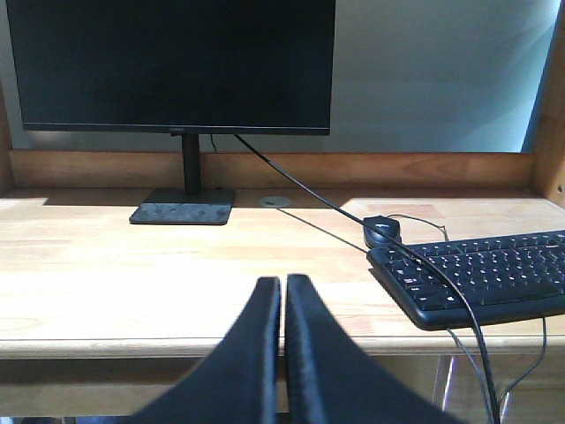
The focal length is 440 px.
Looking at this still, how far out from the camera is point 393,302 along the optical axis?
0.551 m

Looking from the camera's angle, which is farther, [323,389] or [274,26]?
[274,26]

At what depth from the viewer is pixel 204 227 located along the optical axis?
755 mm

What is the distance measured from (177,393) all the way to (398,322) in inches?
19.08

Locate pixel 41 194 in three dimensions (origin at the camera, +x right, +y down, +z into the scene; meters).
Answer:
(-0.493, -0.007, 0.898)

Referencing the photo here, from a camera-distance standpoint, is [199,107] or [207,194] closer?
[199,107]

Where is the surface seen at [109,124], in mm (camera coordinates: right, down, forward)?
(-300, -125, 755)

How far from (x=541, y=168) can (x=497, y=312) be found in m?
0.568

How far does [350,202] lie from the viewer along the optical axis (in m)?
0.885

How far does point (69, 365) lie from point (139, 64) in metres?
0.466

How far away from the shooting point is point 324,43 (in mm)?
717

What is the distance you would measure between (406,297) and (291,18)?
465 mm

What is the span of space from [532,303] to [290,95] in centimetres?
46.7

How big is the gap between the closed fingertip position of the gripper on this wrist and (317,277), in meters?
0.495

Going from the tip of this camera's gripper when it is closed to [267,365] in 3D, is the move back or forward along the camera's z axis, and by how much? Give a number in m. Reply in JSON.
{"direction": "back", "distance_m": 0.045}

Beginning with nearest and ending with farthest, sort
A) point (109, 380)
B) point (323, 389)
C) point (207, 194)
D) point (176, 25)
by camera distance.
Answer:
point (323, 389) → point (109, 380) → point (176, 25) → point (207, 194)

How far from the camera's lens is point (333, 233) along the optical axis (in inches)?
29.36

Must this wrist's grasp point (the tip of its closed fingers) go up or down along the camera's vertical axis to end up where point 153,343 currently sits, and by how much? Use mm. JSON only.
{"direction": "down", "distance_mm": 126}

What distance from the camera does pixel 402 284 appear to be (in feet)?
1.773

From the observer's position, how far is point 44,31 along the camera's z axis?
703mm

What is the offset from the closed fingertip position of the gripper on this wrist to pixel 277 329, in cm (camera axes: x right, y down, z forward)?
(-0.1, -0.3, -3.0)

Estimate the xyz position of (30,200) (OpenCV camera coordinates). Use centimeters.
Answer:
(-49.7, 0.4, 86.5)

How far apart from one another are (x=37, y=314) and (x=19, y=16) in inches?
18.79

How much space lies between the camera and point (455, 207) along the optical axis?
87.1 cm

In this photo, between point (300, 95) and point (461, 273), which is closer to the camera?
point (461, 273)

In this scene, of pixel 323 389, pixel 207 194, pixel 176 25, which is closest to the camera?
pixel 323 389

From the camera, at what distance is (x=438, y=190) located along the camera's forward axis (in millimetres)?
961
